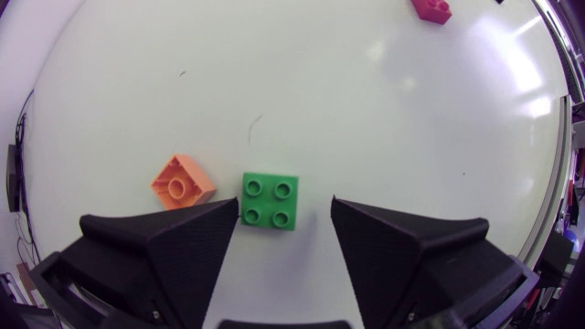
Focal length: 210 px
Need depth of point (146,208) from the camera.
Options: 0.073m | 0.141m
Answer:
0.141m
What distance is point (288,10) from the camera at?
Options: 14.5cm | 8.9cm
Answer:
14.5cm
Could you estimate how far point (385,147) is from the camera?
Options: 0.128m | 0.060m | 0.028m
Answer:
0.128m
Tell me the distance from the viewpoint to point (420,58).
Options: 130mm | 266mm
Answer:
130mm
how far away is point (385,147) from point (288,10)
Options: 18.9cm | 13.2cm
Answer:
13.2cm
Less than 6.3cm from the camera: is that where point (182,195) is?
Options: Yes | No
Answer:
No
